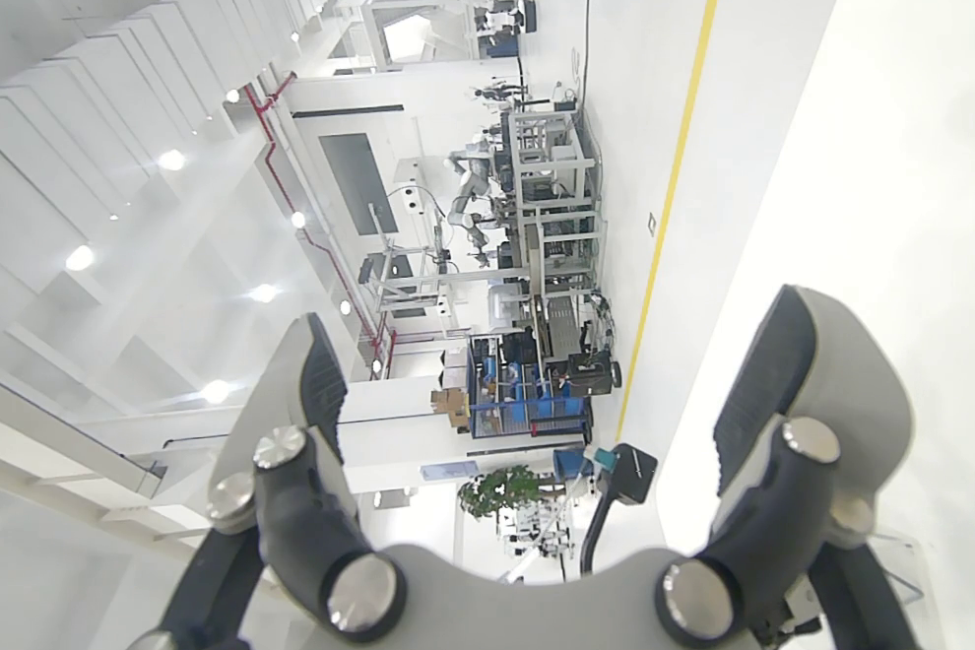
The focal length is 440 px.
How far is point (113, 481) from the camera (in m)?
4.12
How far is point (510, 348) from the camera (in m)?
5.25
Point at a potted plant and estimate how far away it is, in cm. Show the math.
Position in the image: (511, 486)
Edge pixels: (460, 503), (538, 478)
Size in the image = √((538 − 460)² + (503 − 478)²) = 82 px
Physical size ≈ 113.4 cm
Distance = focal length × physical size ÷ size in the image = 440 × 113.4 ÷ 82 = 608.5 cm
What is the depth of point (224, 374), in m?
5.04
